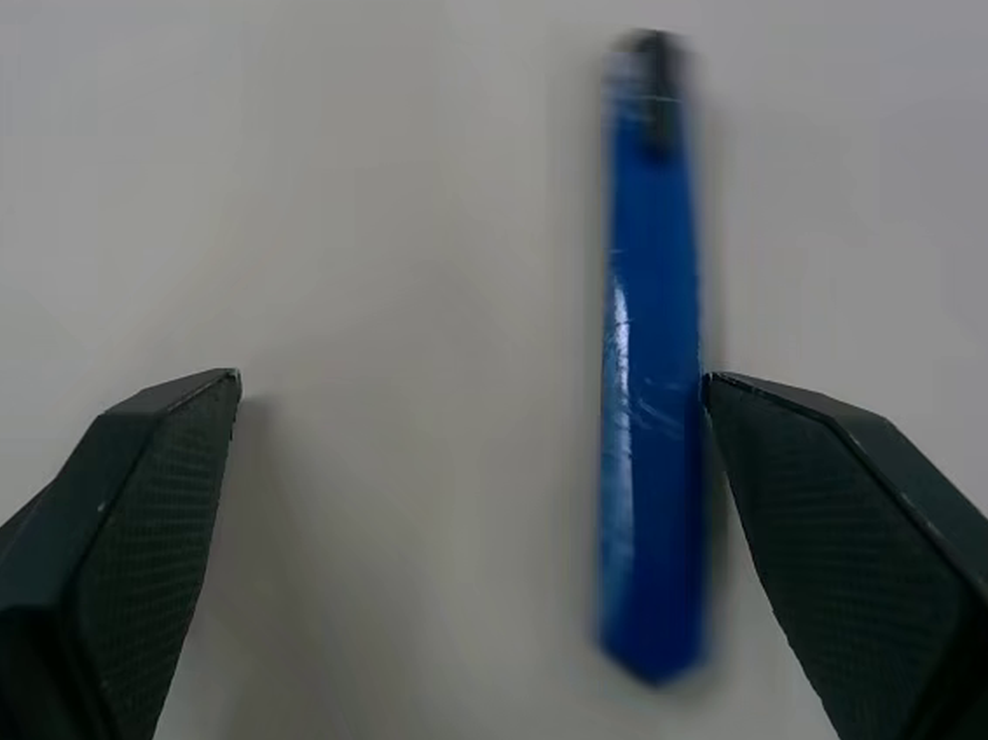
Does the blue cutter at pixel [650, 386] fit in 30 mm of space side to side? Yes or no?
Yes
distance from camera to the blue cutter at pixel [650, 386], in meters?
0.099 m
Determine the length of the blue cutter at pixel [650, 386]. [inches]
3.9 in
